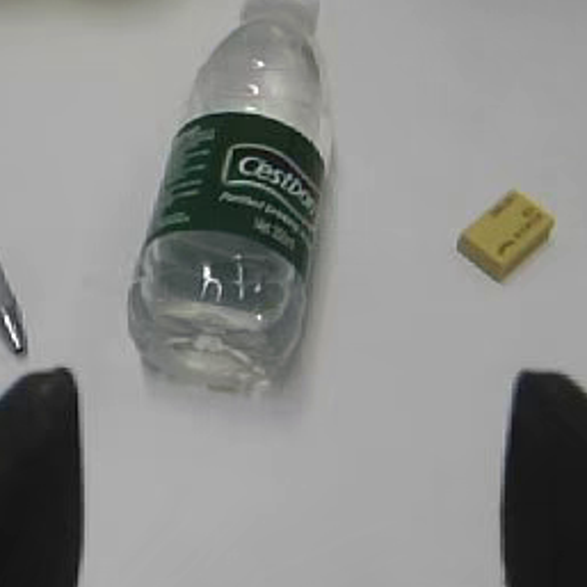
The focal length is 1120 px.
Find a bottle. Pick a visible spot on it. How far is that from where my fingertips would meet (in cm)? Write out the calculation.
Where the fingertips would meet: at (291, 480), depth ≈ 12.0 cm
Bottle: at (215, 300), depth ≈ 35.8 cm
Ahead = object depth − fingertip depth = 35.8 − 12.0 = 23.8 cm
Right of the fingertips ≈ -1.9 cm
Down from the fingertips ≈ 1.3 cm
Distance = √(ahead² + right² + down²) = √(23.8² + (-1.9)² + 1.3²) = 23.9 cm
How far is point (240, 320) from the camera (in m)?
0.36
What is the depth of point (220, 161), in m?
0.38
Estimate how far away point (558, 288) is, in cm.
42.1
